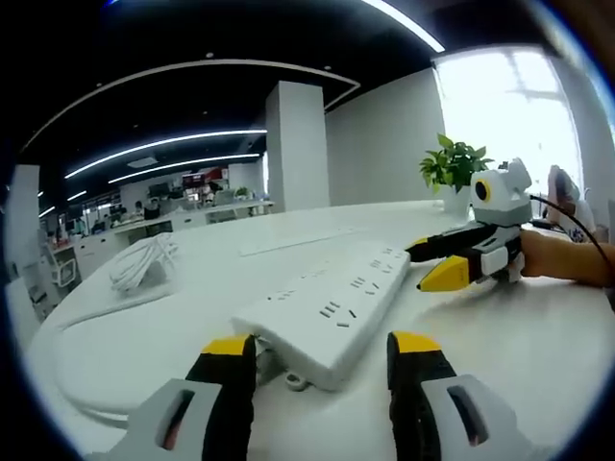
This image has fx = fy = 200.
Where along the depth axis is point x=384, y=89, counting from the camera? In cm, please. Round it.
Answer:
It's about 219 cm away.
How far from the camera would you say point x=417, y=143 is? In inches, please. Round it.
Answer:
83 in or so.
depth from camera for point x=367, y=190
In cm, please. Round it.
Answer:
It's roughly 300 cm from the lens.
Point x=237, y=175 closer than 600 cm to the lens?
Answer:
yes
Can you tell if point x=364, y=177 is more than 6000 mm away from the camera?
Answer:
no
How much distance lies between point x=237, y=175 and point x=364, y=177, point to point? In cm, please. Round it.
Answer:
~365 cm
